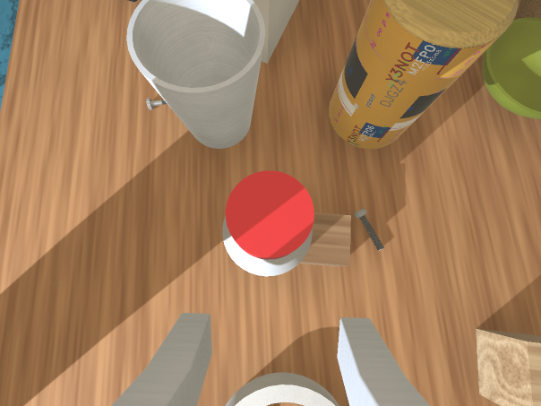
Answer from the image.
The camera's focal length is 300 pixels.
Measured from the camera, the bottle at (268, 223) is 9.9cm away.
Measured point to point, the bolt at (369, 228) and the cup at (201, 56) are 18.0cm apart.
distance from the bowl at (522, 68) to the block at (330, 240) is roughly 24.8cm
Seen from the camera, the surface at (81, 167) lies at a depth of 24.0cm.
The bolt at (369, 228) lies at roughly 22.8cm from the camera.
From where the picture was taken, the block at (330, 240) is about 19.8cm away.
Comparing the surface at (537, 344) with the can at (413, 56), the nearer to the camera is the can at (413, 56).
